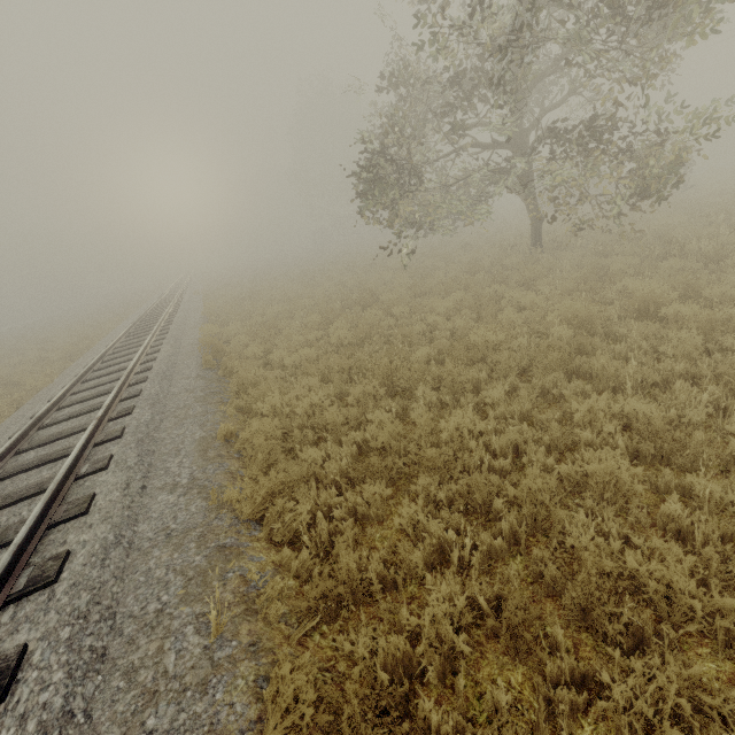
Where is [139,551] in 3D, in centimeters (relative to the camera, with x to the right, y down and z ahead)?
(-244, 197, 393)

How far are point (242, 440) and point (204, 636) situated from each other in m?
3.21

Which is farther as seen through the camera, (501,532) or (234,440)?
(234,440)

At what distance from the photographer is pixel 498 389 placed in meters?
5.45

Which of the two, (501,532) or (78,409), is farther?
(78,409)

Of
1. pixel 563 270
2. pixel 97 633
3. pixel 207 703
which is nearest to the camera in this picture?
pixel 207 703

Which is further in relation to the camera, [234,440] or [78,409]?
[78,409]

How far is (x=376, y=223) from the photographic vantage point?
11.7 m

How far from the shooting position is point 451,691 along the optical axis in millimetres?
2670

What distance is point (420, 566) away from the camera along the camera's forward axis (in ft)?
10.6

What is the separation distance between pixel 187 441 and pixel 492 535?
4893mm

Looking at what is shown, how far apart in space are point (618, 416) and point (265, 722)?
469 cm

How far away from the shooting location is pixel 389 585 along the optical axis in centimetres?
346

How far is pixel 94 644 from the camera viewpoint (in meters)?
2.99

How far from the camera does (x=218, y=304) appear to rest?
21.8 meters

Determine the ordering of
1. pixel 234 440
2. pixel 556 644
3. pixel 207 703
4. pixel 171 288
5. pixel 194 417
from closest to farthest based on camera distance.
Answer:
pixel 207 703
pixel 556 644
pixel 234 440
pixel 194 417
pixel 171 288

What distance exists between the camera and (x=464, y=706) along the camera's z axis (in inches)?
96.8

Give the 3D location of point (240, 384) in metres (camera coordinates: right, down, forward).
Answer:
(-2.88, 0.38, 8.34)

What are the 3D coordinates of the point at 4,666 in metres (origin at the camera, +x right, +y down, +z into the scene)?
(-2.78, 2.29, 2.81)

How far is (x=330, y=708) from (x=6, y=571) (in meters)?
3.44

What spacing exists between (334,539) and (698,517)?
3.34 m

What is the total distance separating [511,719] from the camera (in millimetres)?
2461
